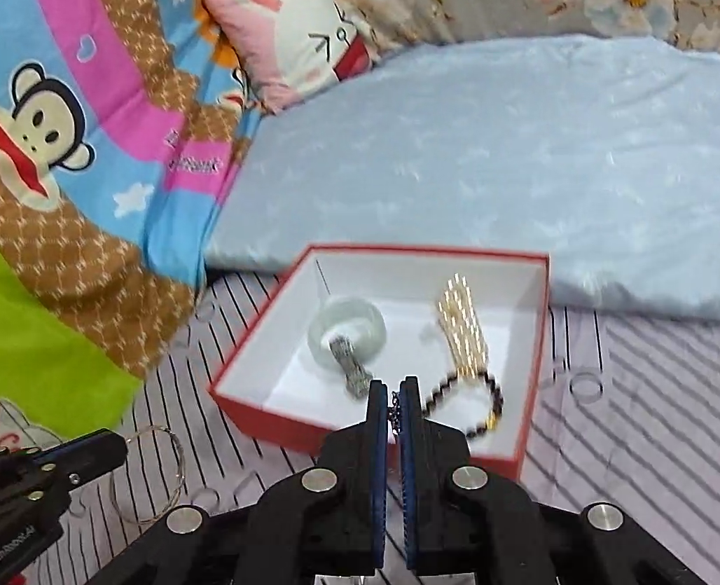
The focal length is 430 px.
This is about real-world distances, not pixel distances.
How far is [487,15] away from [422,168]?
637mm

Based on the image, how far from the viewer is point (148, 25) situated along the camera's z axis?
0.602 metres

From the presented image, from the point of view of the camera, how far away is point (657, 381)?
27.6 cm

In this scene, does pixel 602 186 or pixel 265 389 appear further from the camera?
pixel 602 186

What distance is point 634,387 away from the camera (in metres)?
0.280

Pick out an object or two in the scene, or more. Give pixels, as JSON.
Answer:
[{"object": "gold hoop", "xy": [148, 476]}]

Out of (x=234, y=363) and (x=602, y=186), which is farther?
(x=602, y=186)

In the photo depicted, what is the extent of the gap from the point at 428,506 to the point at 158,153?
2.149ft

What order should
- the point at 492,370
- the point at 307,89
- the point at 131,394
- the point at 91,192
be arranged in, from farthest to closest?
1. the point at 307,89
2. the point at 91,192
3. the point at 131,394
4. the point at 492,370

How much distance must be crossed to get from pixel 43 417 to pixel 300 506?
1.429 ft

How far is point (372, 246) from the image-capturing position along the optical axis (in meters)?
0.399

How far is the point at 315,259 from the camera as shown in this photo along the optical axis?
43.1cm

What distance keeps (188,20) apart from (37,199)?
0.526m

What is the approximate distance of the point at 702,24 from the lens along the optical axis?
1.995 feet

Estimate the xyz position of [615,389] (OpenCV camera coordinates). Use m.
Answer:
(0.194, 0.075, 0.285)

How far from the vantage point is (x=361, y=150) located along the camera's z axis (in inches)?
24.26

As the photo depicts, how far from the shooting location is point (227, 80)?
781mm

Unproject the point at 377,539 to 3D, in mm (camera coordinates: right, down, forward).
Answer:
(2, 44, 68)
